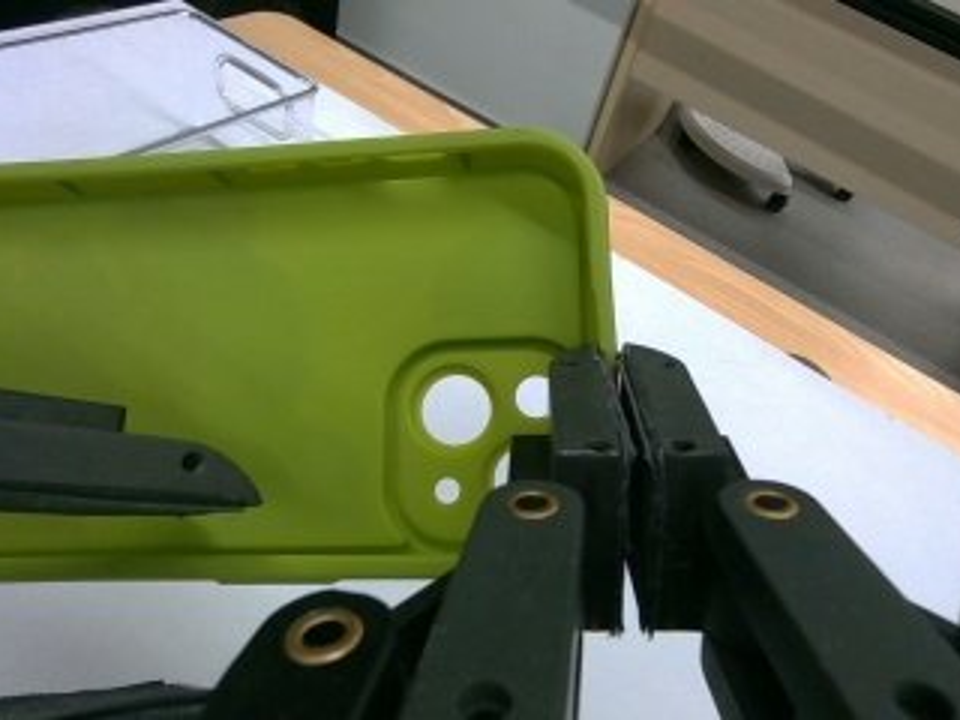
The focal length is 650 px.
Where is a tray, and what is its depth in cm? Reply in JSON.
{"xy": [322, 298], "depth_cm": 10.5}
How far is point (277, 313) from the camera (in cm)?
10.6
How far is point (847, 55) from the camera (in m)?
1.221
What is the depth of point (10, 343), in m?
0.111
